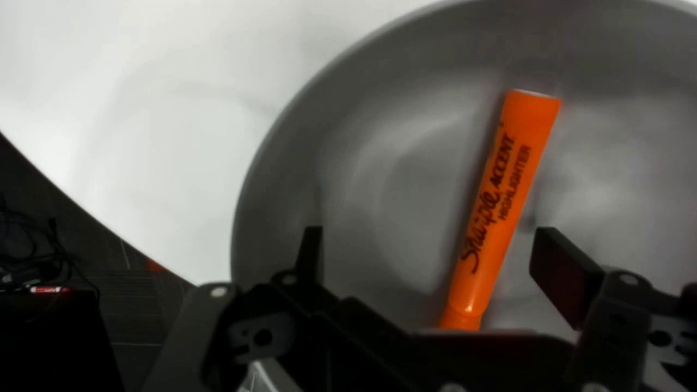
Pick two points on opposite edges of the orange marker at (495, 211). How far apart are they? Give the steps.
Physical size ≈ 1.8 cm
Opposite edges: (473, 205), (519, 219)
Apparent size = √((519 - 473)² + (219 - 205)²) = 48 px
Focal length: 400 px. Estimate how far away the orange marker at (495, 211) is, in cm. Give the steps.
Distance = focal length · physical size / apparent size = 400 · 1.8 / 48 = 15.0 cm
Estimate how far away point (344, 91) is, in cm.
11.8
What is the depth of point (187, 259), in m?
0.21
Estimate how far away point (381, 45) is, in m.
0.10
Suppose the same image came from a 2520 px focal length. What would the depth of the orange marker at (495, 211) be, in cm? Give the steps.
Distance = focal length · physical size / apparent size = 2520 · 1.8 / 48 = 94.5 cm
